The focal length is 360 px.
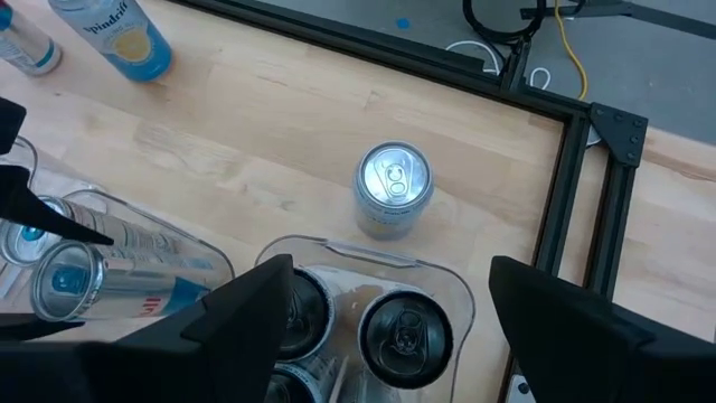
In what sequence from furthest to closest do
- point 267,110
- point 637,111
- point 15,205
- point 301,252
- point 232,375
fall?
point 637,111 > point 267,110 > point 301,252 > point 15,205 > point 232,375

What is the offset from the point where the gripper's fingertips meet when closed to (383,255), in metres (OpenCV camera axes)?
(0.014, 0.037, 0.276)

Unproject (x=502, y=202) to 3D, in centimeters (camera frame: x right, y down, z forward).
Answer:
(15.7, -0.1, 39.8)

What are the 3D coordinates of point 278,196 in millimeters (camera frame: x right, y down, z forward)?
(-92, -8, 404)

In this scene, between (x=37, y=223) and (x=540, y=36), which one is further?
(x=540, y=36)

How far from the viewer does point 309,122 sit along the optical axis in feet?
1.395

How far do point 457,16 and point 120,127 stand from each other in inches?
55.50

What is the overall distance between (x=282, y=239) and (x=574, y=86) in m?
1.419

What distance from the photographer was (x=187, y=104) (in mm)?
434

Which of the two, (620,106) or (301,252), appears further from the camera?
(620,106)

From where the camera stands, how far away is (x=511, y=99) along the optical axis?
1.359ft

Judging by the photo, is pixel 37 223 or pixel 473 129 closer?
pixel 37 223

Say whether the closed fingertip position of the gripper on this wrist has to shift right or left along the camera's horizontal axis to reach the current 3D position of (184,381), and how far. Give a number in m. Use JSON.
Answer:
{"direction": "left", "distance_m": 0.035}

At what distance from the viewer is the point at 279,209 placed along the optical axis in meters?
0.400

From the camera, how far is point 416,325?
0.700 feet

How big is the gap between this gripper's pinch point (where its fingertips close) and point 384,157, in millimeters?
182

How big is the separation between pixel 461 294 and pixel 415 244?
0.228ft

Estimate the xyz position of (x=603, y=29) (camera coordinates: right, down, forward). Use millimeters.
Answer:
(991, -707, 1458)

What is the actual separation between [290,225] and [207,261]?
0.094 m

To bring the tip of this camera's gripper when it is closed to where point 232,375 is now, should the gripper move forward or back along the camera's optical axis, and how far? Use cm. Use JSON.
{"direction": "back", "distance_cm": 4.4}

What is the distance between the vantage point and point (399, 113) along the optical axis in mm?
426

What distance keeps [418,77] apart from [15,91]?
0.497m

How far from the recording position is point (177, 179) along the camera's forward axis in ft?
1.347

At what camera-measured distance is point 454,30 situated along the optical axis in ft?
4.740

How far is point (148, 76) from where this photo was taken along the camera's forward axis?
42.8 centimetres

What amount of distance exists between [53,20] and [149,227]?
32.2 cm

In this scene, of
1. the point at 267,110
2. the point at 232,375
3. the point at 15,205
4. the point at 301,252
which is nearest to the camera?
the point at 232,375
